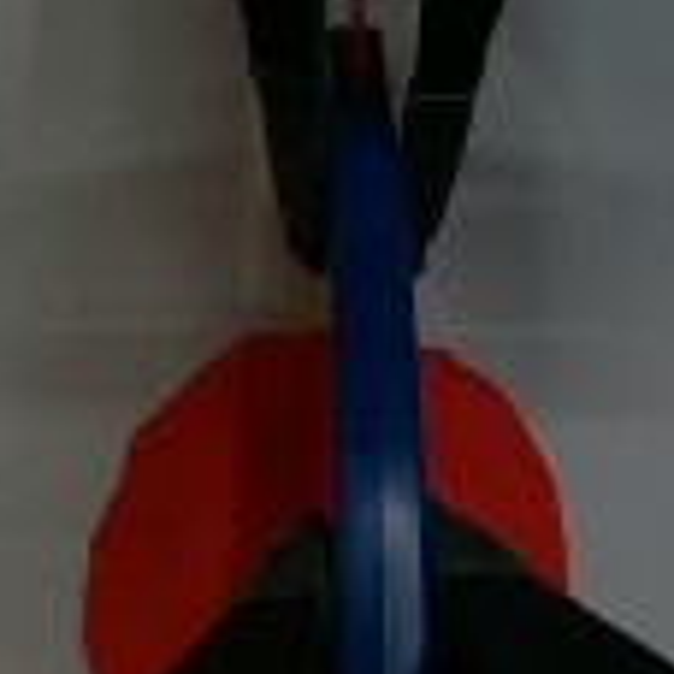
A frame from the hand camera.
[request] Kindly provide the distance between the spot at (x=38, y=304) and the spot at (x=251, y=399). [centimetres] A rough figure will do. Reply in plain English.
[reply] Looks like 6 centimeters.
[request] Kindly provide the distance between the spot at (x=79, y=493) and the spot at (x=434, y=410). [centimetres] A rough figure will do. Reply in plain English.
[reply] Looks like 8 centimeters.
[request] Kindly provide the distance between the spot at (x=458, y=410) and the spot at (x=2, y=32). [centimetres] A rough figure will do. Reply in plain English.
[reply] Looks like 17 centimeters.
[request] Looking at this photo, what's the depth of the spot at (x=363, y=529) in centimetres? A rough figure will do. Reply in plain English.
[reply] The depth is 11 centimeters.
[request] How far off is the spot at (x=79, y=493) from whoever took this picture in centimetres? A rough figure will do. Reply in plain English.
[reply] Roughly 22 centimeters.
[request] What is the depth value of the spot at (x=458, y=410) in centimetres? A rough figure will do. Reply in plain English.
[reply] Somewhere near 21 centimeters.
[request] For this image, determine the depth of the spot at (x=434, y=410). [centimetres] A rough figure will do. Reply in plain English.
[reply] Maybe 21 centimeters.
